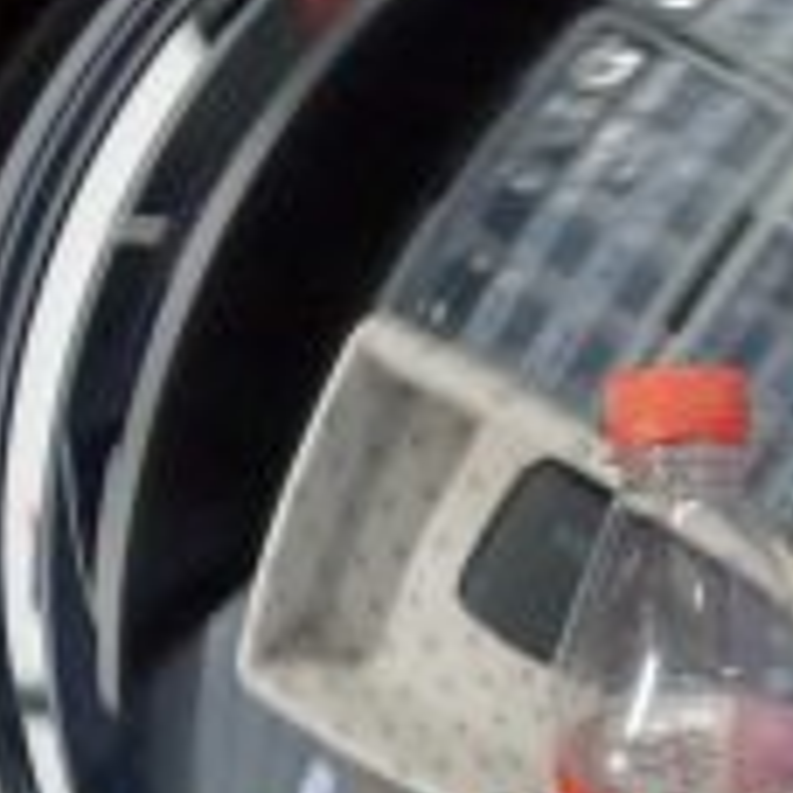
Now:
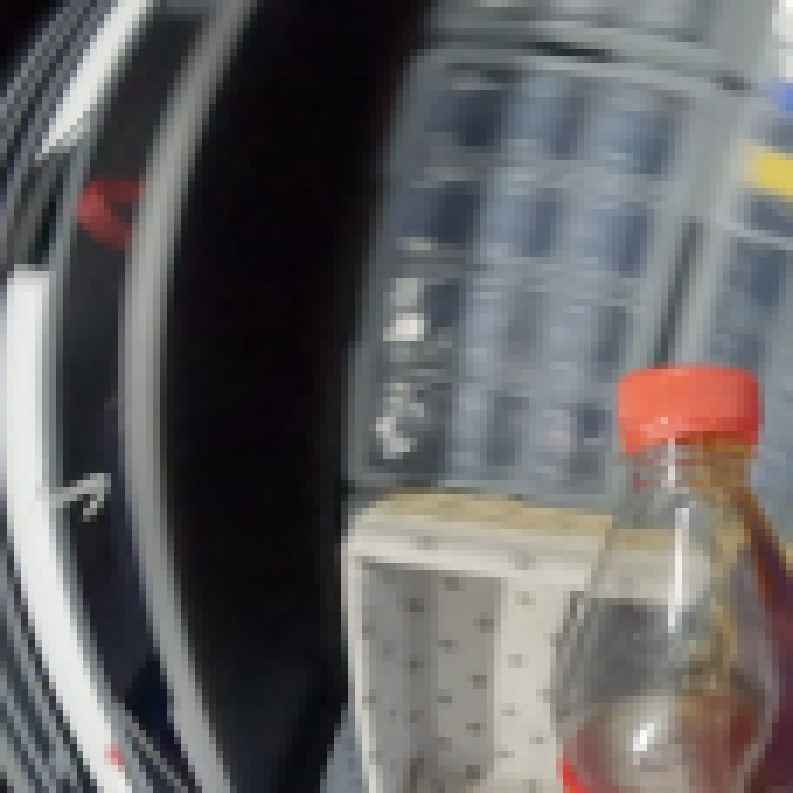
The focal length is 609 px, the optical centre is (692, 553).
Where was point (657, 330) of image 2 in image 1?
[685, 289]
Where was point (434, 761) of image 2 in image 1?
[323, 631]
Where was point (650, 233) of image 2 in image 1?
[709, 208]
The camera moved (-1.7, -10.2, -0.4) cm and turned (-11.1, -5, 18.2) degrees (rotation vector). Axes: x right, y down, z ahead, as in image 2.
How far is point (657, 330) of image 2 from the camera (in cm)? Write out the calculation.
Match in image 1: (685, 289)
Lens distortion: too large to triangulate
Estimated depth ≈ 32.7 cm
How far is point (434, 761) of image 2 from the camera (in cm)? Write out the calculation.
Match in image 1: (323, 631)
Lens distortion: too large to triangulate
Estimated depth ≈ 41.4 cm
